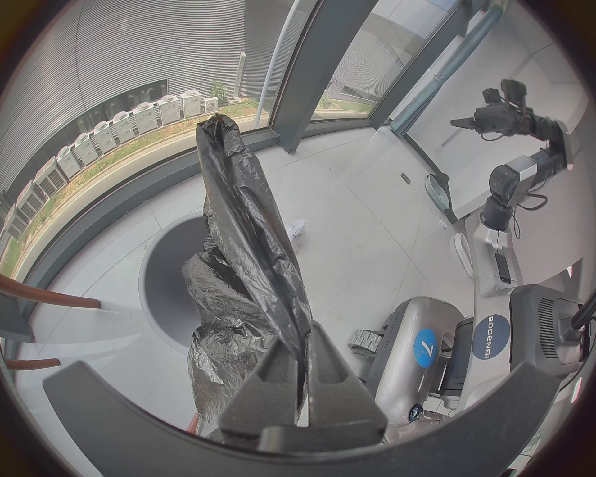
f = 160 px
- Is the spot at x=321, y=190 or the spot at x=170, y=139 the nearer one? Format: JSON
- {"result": "spot at x=170, y=139"}
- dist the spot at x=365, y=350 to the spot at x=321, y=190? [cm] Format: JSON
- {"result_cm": 64.5}
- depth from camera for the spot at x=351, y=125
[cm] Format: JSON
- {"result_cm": 118.8}
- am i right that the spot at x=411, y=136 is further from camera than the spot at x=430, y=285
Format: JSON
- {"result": true}
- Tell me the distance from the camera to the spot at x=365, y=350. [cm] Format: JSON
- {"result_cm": 38.5}
